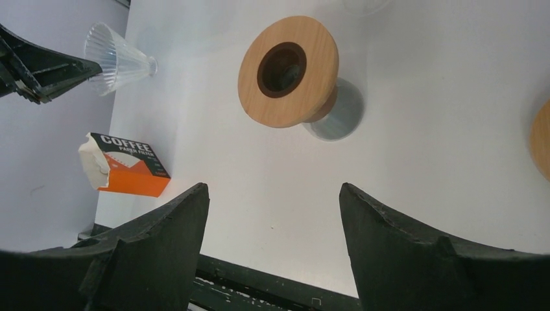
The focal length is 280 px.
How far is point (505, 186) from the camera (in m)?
0.285
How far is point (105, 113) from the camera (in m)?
0.841
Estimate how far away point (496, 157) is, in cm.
29.3
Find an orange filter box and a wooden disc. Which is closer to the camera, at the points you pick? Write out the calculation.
Orange filter box: pixel (124, 170), depth ≈ 51.8 cm
Wooden disc: pixel (289, 66), depth ≈ 30.6 cm
Comparison: 30.6 < 51.8
Closer: wooden disc
